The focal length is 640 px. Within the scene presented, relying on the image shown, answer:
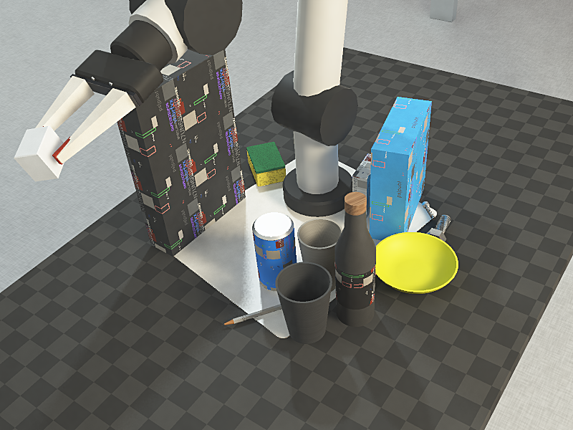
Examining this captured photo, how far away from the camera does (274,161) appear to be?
50.29 inches

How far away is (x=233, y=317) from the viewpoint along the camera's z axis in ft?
3.360

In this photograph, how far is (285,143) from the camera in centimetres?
139.5

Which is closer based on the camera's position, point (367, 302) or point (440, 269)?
point (367, 302)

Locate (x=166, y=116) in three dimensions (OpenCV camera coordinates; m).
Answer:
(-0.188, -0.154, 1.002)

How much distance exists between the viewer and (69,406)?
3.009 feet

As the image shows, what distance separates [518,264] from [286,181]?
1.455ft

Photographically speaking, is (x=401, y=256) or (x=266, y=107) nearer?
(x=401, y=256)

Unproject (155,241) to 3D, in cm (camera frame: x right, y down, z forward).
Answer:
(-23.6, 4.8, 115.2)

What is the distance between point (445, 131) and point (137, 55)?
0.804 meters

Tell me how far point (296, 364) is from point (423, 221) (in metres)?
0.386

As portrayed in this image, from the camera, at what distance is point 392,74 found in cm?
160.0

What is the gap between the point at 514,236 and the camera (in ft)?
3.689

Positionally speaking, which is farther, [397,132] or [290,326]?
[397,132]

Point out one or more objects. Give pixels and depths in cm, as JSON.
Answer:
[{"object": "sponge", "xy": [266, 163], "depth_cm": 127.4}, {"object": "box", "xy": [185, 151], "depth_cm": 106.6}, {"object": "bottle", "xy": [355, 265], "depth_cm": 90.7}, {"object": "block", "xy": [39, 153], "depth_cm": 71.9}]

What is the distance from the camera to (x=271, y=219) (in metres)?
1.012

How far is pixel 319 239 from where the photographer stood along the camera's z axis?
3.425 ft

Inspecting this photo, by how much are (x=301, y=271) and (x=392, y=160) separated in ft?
0.765
